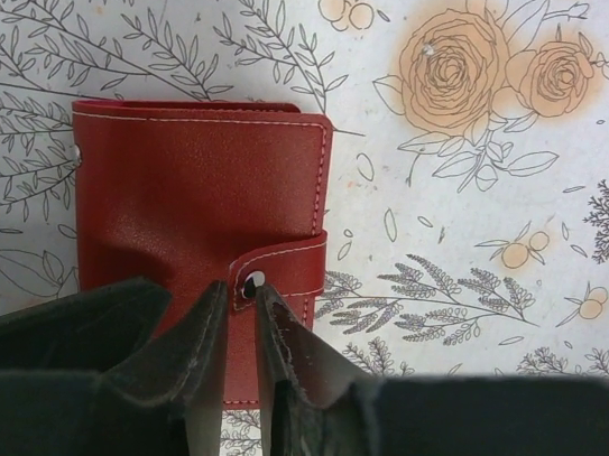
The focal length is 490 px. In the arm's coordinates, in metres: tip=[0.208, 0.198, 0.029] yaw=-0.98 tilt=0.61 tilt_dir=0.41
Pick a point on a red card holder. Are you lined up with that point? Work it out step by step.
Red card holder: pixel (204, 173)
Going straight down, the gripper lands at: (239, 287)
Gap right in the picture ≈ -0.009 m
Gap up in the picture ≈ 0.036 m
Picture right, in the arm's axes = (cos(yaw), sin(yaw)) = (cos(-0.98), sin(-0.98)) = (0.557, -0.830)
Picture up, in the arm's axes = (-sin(yaw), cos(yaw)) = (0.830, 0.557)
Move = gap right × picture right + gap up × picture up = -0.009 × (0.557, -0.830) + 0.036 × (0.830, 0.557) = (0.025, 0.028) m
Target = tip + move = (0.208, 0.198) + (0.025, 0.028) = (0.233, 0.226) m
Distance to move = √(0.025² + 0.028²) = 0.038 m
Lined up (within 0.02 m)? 0.038 ≥ 0.02, so no
